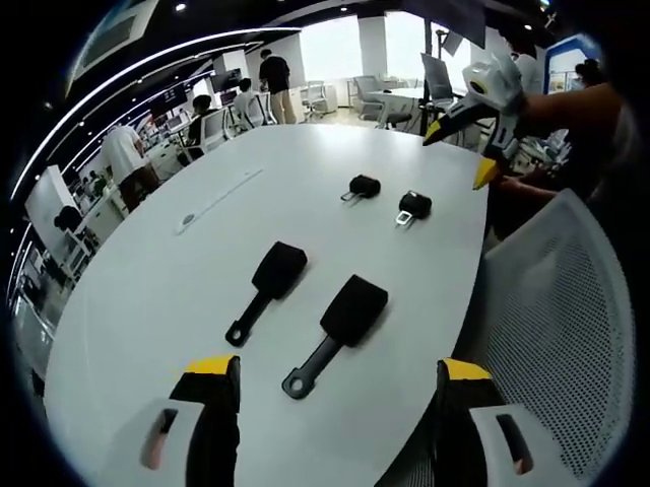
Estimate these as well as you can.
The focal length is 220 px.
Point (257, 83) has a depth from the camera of 8 feet.
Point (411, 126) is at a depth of 6 feet.
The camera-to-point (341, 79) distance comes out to 11 feet.
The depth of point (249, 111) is 8 feet.
